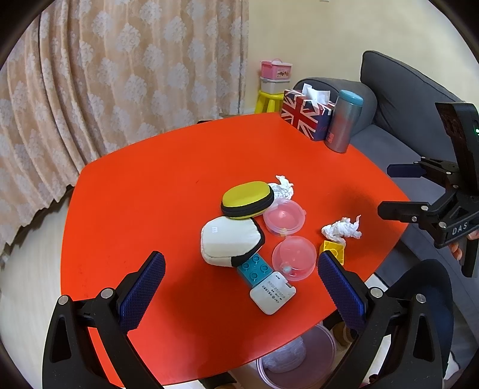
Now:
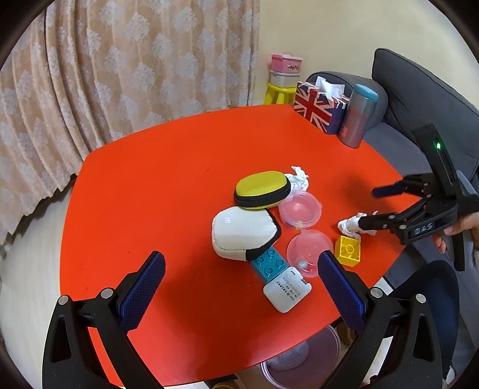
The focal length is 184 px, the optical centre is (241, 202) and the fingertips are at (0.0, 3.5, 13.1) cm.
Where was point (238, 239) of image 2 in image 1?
[224, 247]
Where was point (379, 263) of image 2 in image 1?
[363, 265]
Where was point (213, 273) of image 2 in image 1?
[203, 279]
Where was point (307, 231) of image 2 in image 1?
[291, 237]
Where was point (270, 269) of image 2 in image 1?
[255, 274]
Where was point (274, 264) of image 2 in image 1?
[259, 270]
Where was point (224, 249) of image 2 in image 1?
[212, 256]
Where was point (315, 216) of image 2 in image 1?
[299, 223]
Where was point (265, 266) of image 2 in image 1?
[250, 271]
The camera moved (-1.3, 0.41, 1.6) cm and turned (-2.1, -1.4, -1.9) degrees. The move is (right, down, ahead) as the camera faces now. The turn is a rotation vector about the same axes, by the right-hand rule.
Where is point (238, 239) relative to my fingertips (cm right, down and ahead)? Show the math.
In image 1: (224, 247)
Lens distortion: small
Corrected for the turn = (224, 247) rotated by (2.1, 1.4, 1.9) degrees = (227, 239)
Shift in x = 227 - 238 = -11 px
Pixels from centre = 227 - 241 = -14 px
Depth = (focal length · move right - pixels from centre · move ahead) / shift = (184 · (-1.3) - (-14) · 1.6) / (-11) = (-239.2 - (-22.4)) / (-11) = -216.8 / (-11) = 19.7 cm
Right of the camera = (x - centre x) · depth / focal length = (238 - 241) · 19.7 / 184 = -0.3 cm
Down from the camera = (y - centre y) · depth / focal length = (239 - 202) · 19.7 / 184 = 4.0 cm
From the fingertips = (right, down, depth) - fingertips = (-0.3, 4.0, 19.7) - (0.0, 3.5, 13.1) = (-0.3, 0.5, 6.6) cm
Between the fingers? no
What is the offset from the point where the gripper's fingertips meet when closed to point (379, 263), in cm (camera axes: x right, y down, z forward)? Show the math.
In image 1: (363, 265)
Lens distortion: too large to triangulate
Depth ≈ 20.5 cm
Right of the camera ≈ 20.5 cm
Down from the camera ≈ 8.9 cm
From the fingertips = (right, down, depth) - fingertips = (20.5, 8.9, 20.5) - (0.0, 3.5, 13.1) = (20.5, 5.4, 7.4) cm
Between the fingers? no
